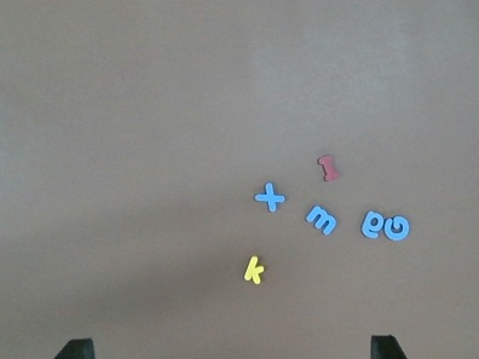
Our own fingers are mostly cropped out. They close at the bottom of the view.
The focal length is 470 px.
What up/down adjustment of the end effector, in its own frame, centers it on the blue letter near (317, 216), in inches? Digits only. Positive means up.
-1.8
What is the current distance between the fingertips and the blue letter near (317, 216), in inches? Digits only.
17.6
